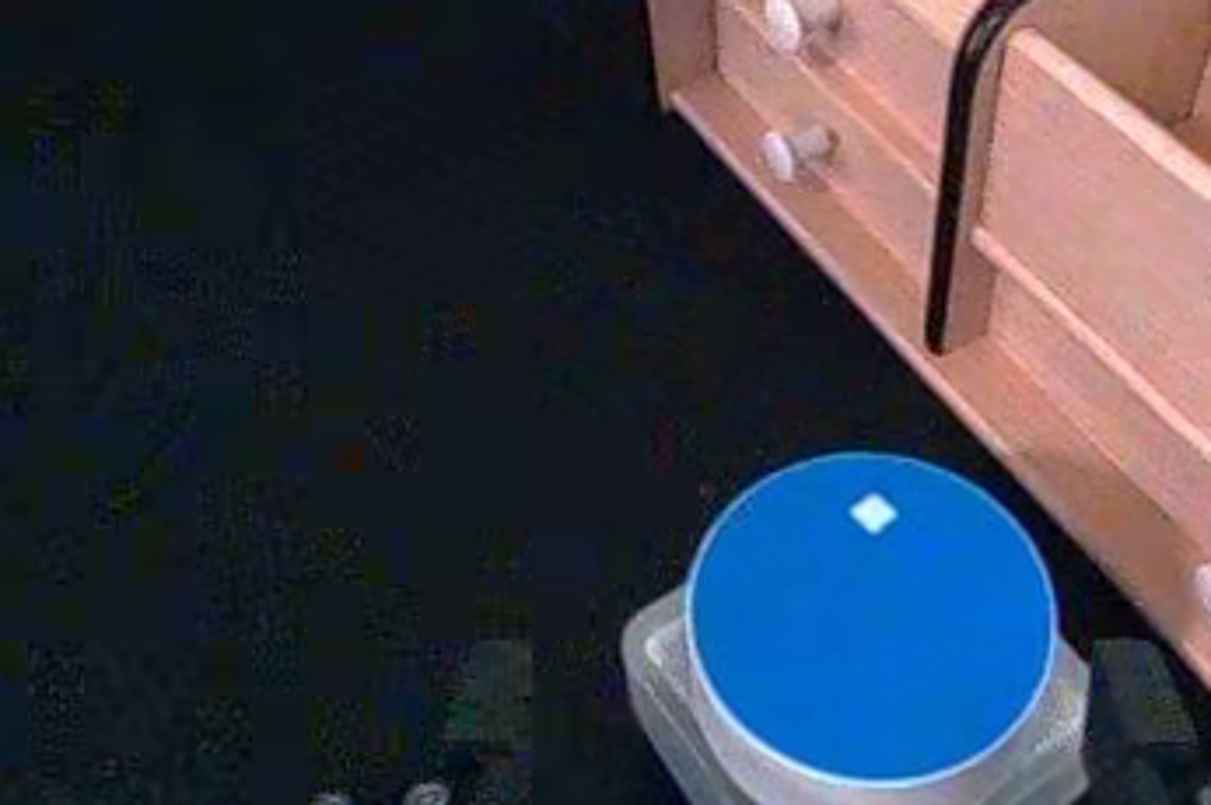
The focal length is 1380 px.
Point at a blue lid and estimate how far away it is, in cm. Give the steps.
Pixel: (869, 600)
Edges: (691, 619), (1055, 619)
Span in pixels = 1055 − 691 = 364 px
Real span ≈ 5.2 cm
Depth = focal length × real span ÷ span in pixels = 1380 × 5.2 ÷ 364 = 19.7 cm
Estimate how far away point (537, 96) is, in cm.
36.8
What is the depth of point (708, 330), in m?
0.31
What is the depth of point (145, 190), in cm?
34.3
